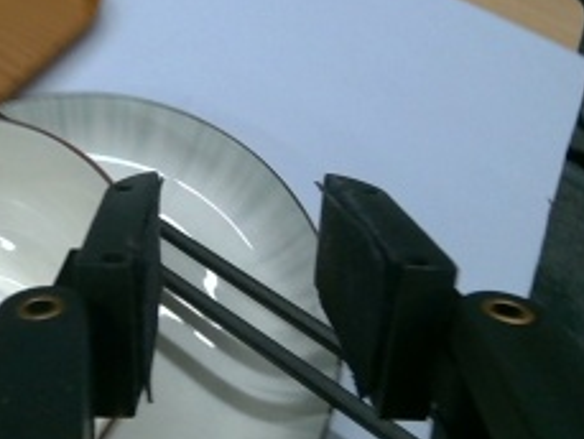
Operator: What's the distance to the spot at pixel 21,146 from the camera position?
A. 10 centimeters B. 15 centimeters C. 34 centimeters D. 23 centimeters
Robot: B
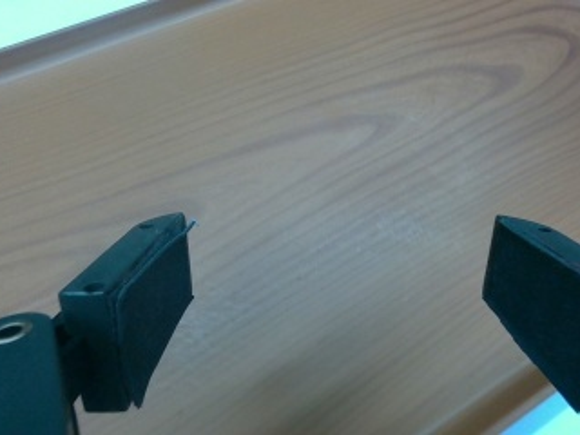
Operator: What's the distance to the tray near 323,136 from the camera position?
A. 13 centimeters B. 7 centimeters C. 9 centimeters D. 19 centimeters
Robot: D
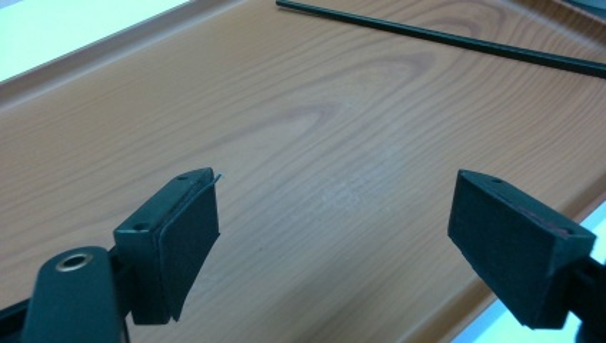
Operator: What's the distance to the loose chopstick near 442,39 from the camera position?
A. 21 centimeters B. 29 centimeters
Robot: A
